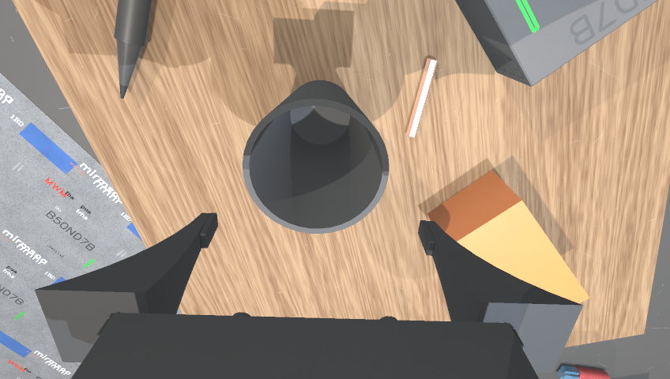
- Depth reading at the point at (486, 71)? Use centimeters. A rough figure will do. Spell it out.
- Twenty-five centimetres.
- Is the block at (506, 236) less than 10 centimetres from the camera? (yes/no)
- No.
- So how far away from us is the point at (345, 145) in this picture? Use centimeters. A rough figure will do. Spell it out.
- Twenty-five centimetres.
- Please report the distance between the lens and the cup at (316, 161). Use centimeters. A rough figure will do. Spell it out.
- Twenty-five centimetres.
